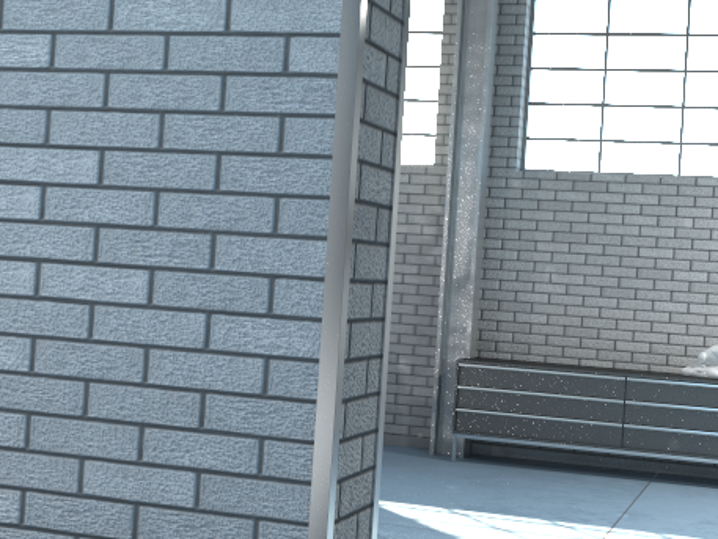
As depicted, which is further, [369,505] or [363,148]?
[369,505]

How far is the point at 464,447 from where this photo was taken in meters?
9.54

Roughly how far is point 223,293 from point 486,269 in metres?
7.39

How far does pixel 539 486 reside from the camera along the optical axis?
8462 mm

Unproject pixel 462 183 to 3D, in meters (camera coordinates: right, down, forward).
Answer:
(0.72, -0.60, 9.65)

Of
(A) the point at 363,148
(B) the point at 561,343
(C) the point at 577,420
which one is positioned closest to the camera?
(A) the point at 363,148

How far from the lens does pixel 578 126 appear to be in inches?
387

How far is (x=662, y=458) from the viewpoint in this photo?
29.2 ft

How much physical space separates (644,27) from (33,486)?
7832 mm

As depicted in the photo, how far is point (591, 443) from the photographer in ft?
29.7

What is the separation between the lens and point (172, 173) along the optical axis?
2.54m

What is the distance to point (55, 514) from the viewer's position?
2603mm

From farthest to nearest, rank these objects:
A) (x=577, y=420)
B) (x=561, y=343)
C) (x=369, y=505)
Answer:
(x=561, y=343) > (x=577, y=420) > (x=369, y=505)

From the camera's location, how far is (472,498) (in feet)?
25.7

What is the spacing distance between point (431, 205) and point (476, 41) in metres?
1.20

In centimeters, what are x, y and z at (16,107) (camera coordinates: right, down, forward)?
(-65, -31, 264)

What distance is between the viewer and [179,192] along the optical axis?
99.9 inches

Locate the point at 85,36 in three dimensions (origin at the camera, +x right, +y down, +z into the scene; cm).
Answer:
(-51, -44, 260)

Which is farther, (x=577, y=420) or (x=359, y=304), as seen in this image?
(x=577, y=420)

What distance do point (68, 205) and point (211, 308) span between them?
1.15 feet

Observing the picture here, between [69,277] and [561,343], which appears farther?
[561,343]

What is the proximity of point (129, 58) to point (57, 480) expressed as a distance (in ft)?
2.61

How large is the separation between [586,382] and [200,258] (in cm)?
682
